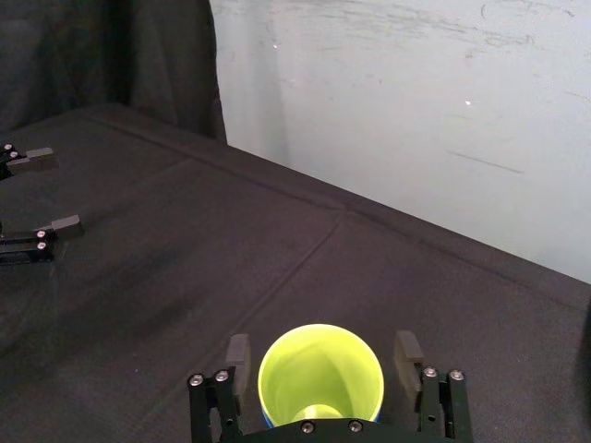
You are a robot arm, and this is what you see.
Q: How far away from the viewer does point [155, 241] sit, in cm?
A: Roughly 40.5 cm.
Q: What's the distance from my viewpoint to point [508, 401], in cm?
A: Maybe 26.5 cm.
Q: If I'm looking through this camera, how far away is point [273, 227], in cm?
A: 41.8 cm, roughly.
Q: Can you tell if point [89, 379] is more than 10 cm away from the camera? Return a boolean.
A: True
